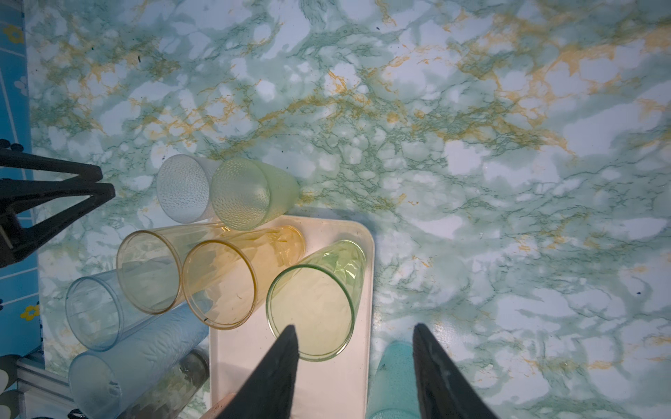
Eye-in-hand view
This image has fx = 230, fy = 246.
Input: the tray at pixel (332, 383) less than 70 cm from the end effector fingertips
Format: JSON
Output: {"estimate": true}
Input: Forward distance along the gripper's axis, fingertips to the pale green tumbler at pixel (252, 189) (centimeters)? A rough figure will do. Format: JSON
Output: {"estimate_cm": 17}
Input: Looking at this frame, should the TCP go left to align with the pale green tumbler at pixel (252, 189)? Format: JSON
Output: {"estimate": true}
